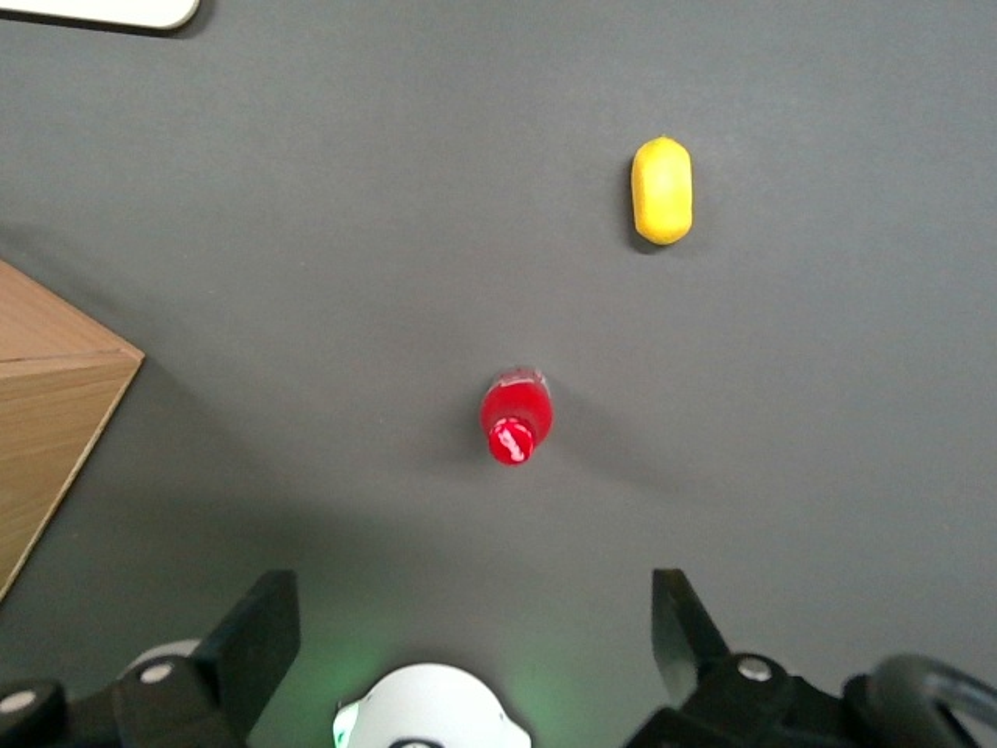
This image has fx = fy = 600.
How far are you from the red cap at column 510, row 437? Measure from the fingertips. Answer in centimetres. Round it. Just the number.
20
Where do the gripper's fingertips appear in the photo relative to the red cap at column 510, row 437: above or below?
below
